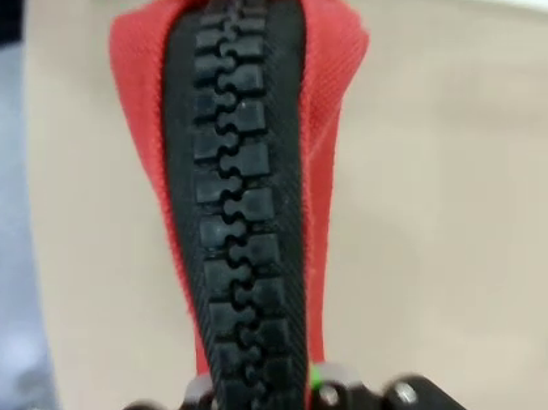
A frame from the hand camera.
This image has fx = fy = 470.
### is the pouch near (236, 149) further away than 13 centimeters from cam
nope

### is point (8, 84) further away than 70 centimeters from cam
yep

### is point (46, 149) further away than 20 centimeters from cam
yep

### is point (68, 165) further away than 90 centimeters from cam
nope

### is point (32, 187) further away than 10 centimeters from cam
yep

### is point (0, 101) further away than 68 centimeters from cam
yep

